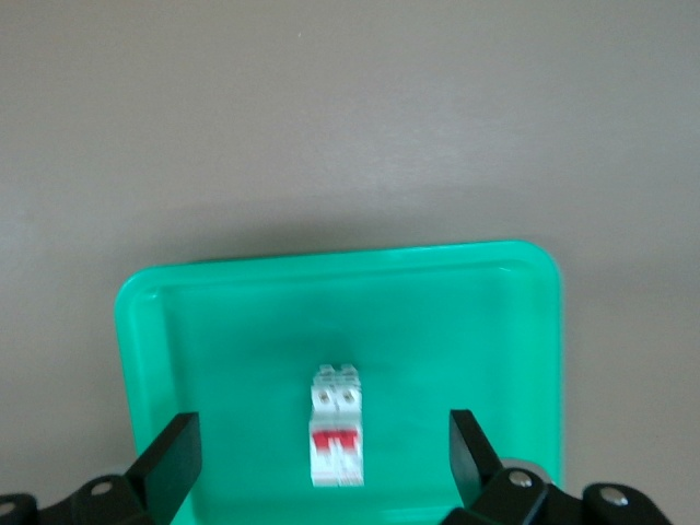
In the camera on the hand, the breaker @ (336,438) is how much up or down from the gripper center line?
71 mm down
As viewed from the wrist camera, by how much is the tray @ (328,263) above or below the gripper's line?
43 mm up
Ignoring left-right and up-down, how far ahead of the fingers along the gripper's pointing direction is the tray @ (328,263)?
151 mm
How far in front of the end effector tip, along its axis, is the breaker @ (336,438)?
113 mm
